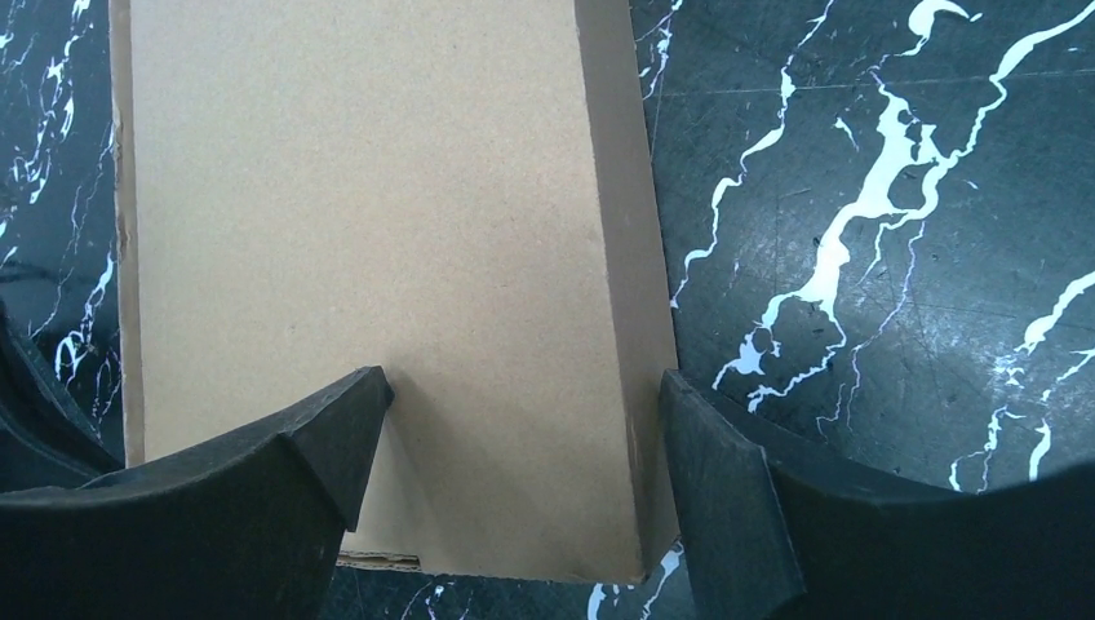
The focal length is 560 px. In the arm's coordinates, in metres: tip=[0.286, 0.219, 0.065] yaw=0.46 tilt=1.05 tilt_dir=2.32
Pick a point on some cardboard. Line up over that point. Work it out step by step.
Cardboard: pixel (389, 213)
Going straight down, the gripper lands at: (519, 381)
Offset right in the image ≈ -0.035 m
Offset up in the image ≈ 0.047 m
Image right, in the arm's axes = (cos(yaw), sin(yaw)) = (cos(0.46), sin(0.46)) = (0.896, 0.444)
Image up, in the arm's axes = (-sin(yaw), cos(yaw)) = (-0.444, 0.896)
Move = offset right * image right + offset up * image up = -0.035 * (0.896, 0.444) + 0.047 * (-0.444, 0.896) = (-0.052, 0.027) m
Target = tip + move = (0.286, 0.219) + (-0.052, 0.027) = (0.234, 0.246) m
Length of the move = sqrt((-0.052)^2 + 0.027^2) = 0.059 m
Lined up already (within 0.02 m)? 0.059 >= 0.02, so no
